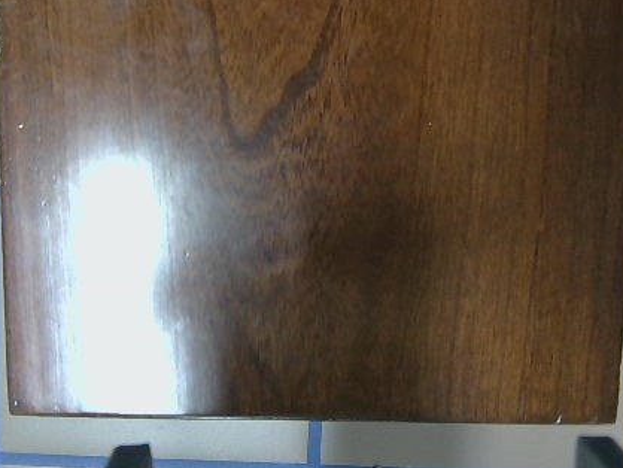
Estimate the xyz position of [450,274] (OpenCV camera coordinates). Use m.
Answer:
(0.060, 0.018, 0.298)

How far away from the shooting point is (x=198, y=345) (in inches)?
11.80

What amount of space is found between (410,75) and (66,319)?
0.18m

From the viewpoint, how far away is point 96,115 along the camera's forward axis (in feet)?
0.94

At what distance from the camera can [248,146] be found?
0.29 m

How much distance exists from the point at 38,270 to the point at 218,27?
5.02 inches

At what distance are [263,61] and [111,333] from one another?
0.13 metres

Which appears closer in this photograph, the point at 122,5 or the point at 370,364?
the point at 122,5

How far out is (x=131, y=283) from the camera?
11.63 inches

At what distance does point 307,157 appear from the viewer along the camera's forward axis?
291 millimetres

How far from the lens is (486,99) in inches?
11.35

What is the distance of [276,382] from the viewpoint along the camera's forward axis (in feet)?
0.99

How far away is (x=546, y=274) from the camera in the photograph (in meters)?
0.30

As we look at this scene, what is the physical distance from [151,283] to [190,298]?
0.02m

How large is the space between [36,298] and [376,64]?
6.87 inches

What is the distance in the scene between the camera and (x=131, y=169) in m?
0.29

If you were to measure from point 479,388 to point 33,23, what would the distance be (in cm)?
24.3

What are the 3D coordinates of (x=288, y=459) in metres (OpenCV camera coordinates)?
(-0.017, 0.170, 0.527)

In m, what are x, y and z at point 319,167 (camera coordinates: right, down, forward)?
(0.003, -0.028, 0.291)
